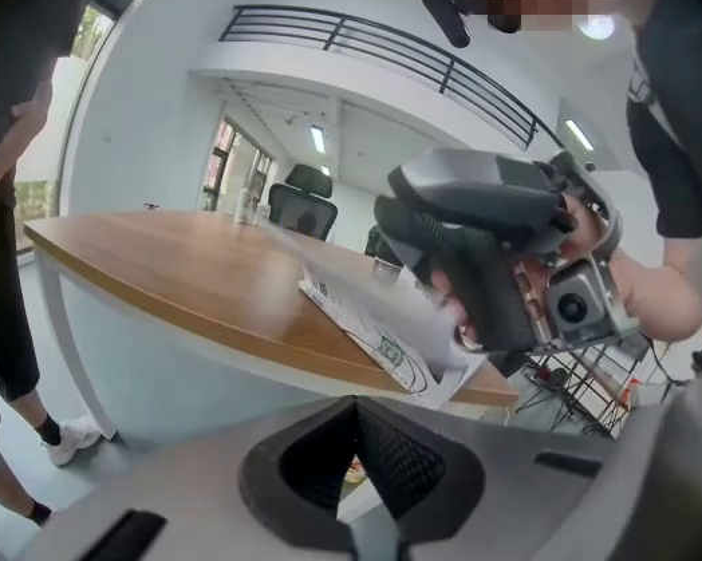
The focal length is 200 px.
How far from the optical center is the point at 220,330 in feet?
0.566

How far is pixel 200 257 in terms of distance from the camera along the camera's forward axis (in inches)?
11.91

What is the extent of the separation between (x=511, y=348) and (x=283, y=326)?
0.204 metres

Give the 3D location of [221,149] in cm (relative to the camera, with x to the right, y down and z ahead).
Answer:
(-273.8, -285.3, 353.8)

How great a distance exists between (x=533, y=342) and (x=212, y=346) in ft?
0.901

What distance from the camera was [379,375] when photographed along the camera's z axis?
0.615 feet

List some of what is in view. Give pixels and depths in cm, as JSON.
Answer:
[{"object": "book", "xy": [367, 327], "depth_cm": 23.1}]

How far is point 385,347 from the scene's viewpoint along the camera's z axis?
0.678 feet

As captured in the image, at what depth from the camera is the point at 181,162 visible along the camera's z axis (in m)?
2.359

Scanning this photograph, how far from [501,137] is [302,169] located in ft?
8.526

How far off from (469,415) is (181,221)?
829 millimetres

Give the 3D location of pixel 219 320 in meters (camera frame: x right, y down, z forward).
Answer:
(-0.128, 0.037, 0.174)

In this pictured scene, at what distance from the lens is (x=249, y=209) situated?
32.86 inches

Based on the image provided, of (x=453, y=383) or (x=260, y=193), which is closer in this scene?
(x=453, y=383)

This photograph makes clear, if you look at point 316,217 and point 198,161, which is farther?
point 198,161

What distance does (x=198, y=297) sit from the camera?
7.71 inches

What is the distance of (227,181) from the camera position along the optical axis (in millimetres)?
4264

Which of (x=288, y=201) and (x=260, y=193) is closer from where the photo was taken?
(x=288, y=201)
